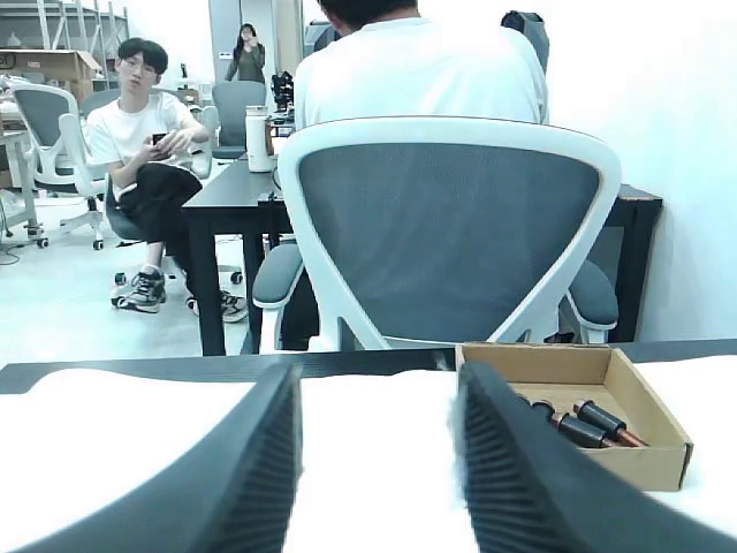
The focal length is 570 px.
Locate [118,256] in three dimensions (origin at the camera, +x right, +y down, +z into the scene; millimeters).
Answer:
(-1465, 26, 3334)

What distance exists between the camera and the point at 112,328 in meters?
2.40

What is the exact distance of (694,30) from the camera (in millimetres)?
1281

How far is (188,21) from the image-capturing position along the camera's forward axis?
481.5cm

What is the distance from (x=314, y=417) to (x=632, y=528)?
46.3cm

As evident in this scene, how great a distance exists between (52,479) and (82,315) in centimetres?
234.7

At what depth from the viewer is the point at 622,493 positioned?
0.237ft

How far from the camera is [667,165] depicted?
1.42m

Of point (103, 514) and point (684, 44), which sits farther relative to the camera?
point (684, 44)

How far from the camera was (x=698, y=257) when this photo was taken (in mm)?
1342

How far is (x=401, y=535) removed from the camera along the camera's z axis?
0.38 meters

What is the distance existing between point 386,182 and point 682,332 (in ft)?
3.51

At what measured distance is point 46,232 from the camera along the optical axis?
3.79m

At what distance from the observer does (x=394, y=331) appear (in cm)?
81.0

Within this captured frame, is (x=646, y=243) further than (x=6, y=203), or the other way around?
(x=6, y=203)

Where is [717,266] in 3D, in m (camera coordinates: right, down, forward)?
(0.774, 0.033, 1.276)

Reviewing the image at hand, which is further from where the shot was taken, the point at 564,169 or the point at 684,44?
the point at 684,44

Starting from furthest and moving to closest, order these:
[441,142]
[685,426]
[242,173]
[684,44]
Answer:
1. [242,173]
2. [684,44]
3. [441,142]
4. [685,426]

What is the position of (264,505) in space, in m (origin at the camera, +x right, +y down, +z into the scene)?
(-0.016, 0.039, 0.088)

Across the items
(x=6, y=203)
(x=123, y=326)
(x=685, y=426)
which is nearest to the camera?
(x=685, y=426)

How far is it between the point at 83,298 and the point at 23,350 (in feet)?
1.75

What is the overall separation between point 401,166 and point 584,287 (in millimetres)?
383

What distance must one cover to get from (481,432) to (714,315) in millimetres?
1431
